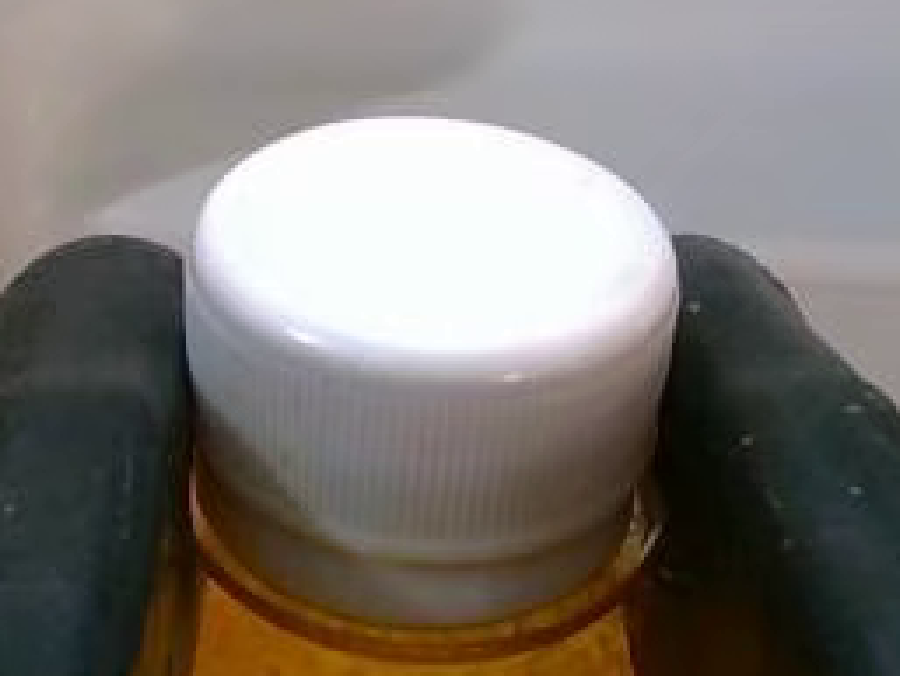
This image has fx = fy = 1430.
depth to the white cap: 75 millimetres
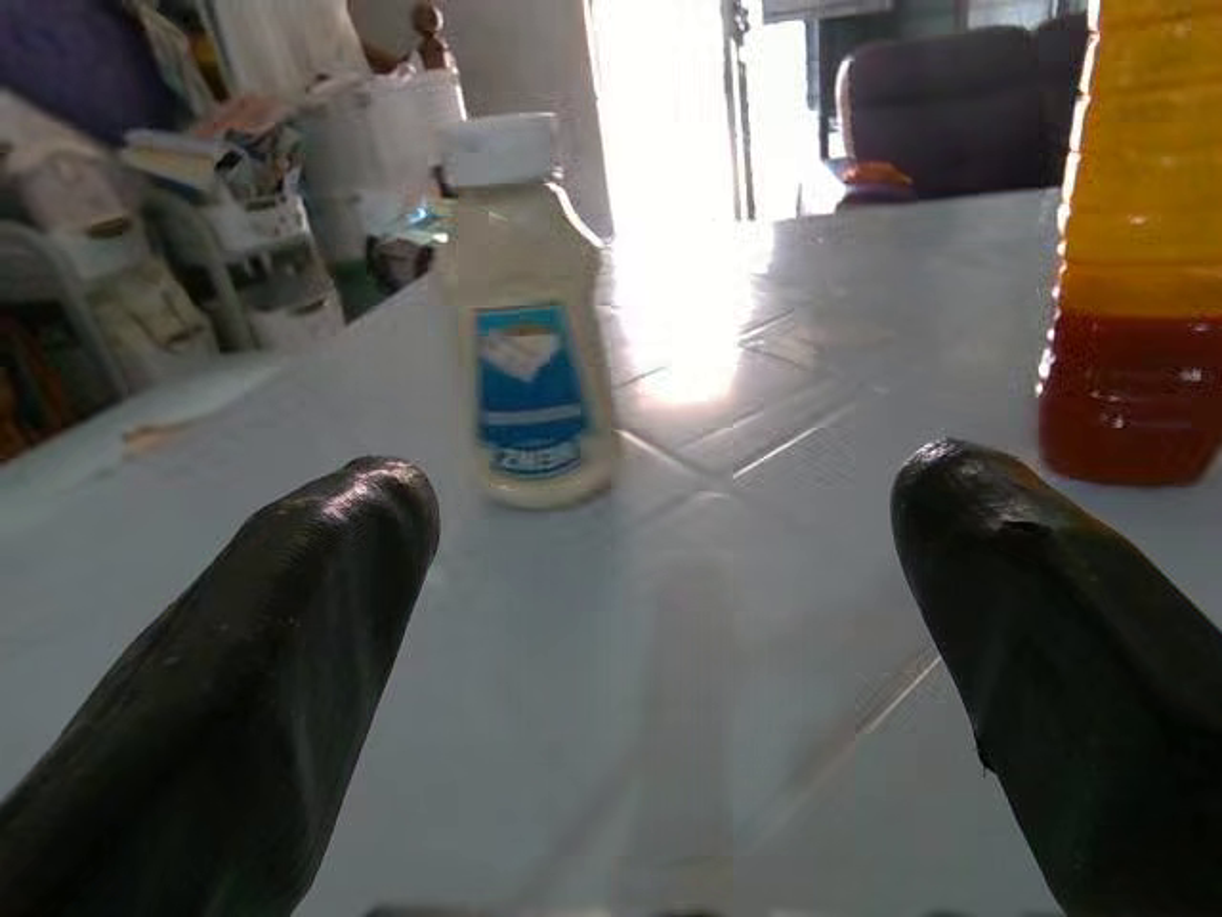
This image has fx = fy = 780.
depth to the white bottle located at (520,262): 269 millimetres
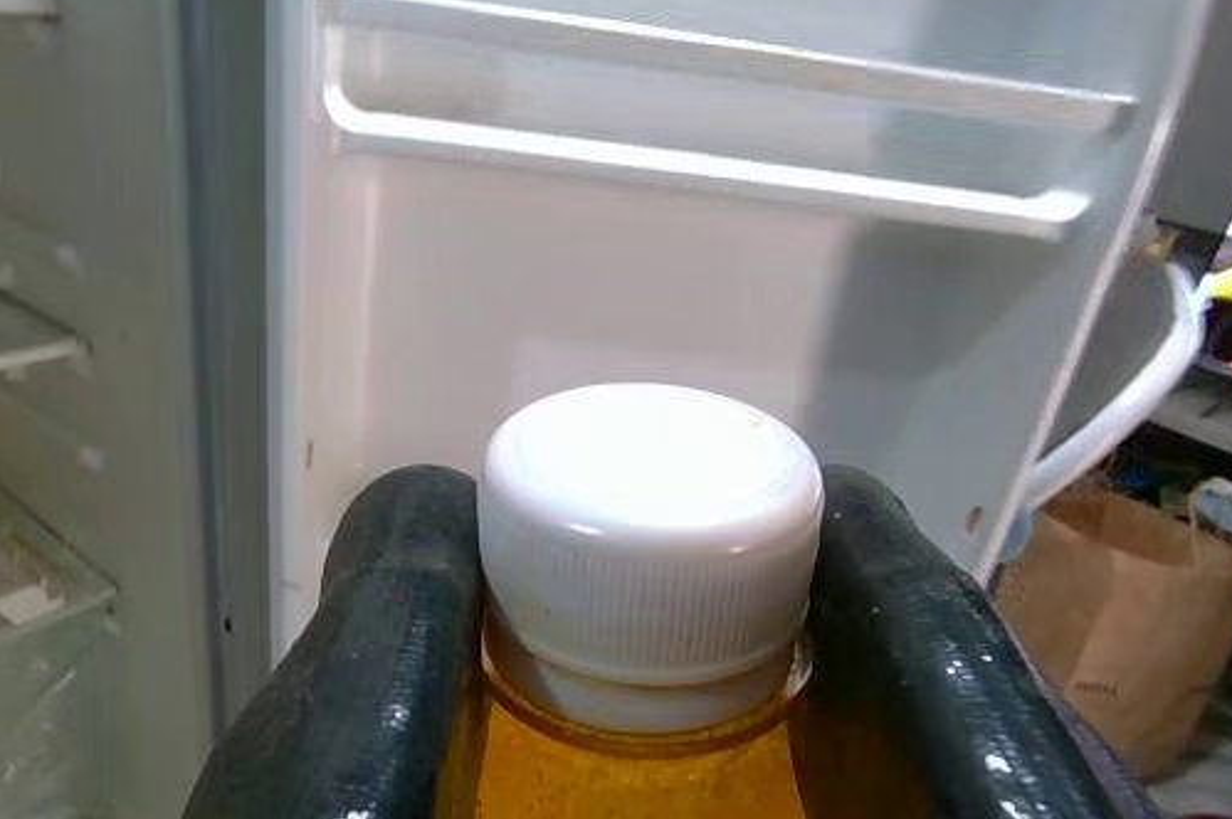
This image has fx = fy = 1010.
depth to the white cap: 73 millimetres
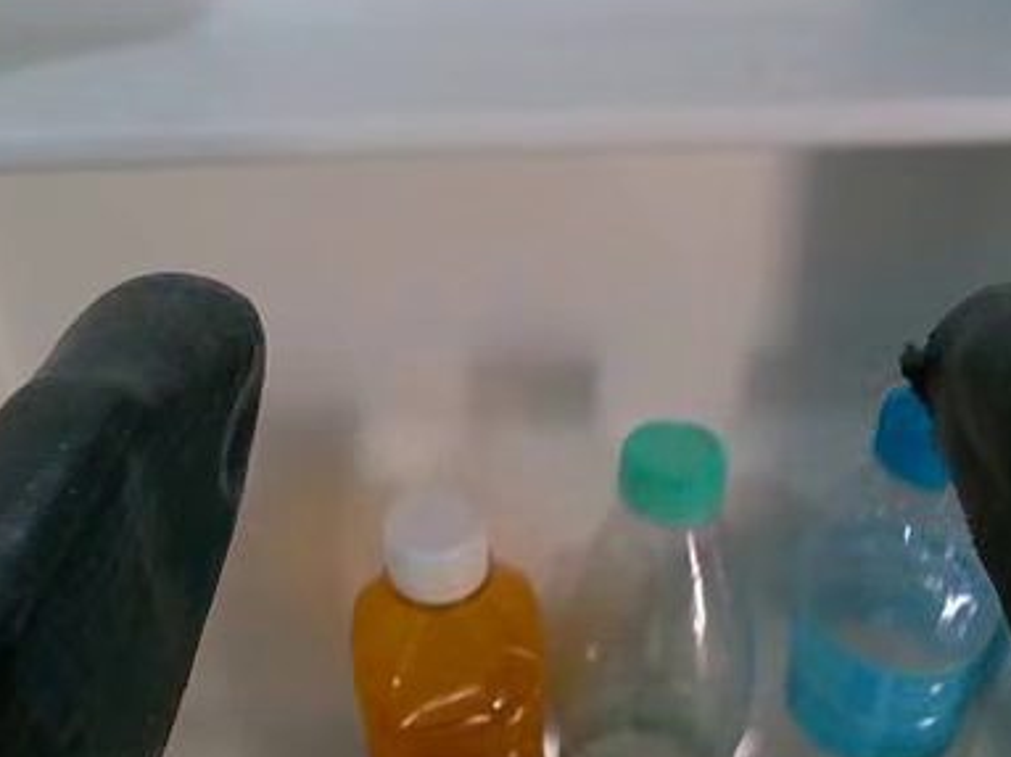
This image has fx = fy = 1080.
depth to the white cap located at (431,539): 321 millimetres
